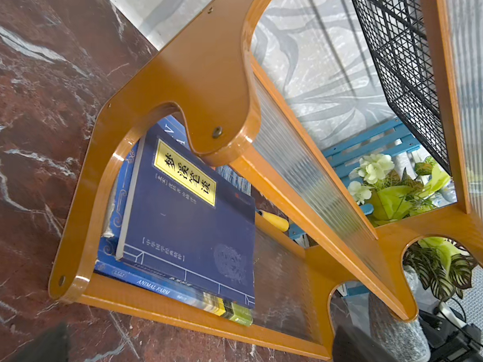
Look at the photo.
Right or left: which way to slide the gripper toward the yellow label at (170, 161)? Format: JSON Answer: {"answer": "left"}
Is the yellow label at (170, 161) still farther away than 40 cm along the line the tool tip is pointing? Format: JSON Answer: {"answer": false}
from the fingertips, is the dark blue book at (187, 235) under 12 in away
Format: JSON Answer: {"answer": true}
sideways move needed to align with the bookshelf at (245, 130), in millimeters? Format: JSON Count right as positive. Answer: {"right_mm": 21}
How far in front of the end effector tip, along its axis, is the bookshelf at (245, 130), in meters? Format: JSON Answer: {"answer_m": 0.064}
